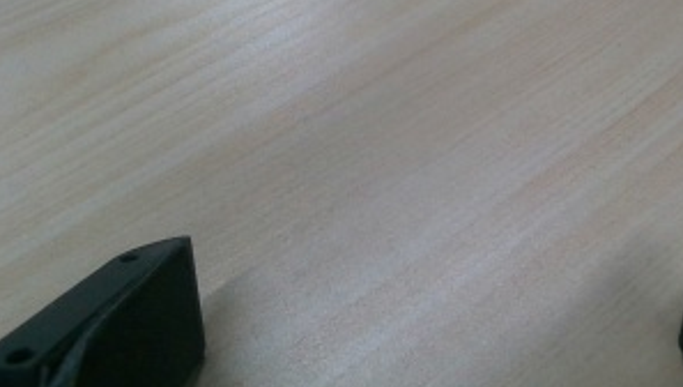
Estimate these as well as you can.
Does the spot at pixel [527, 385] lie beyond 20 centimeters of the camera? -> no
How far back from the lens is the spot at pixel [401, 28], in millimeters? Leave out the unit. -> 141
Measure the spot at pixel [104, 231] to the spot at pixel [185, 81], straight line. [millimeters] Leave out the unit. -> 45
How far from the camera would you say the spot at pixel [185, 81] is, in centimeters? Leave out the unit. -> 13.7
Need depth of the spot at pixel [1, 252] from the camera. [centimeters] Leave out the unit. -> 11.7
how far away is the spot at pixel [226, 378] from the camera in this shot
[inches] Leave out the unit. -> 3.9
